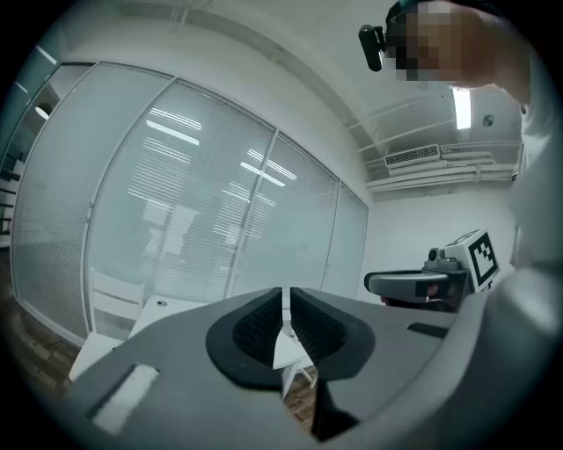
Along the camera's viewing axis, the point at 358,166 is 2.1 m out.
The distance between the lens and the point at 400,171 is 1.6 m.
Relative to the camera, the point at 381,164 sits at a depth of 2.1 m.
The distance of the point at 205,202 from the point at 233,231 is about 0.3 m.
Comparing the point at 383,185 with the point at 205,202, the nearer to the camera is the point at 205,202.
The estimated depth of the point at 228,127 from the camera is 0.9 m.
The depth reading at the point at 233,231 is 1.0 m.
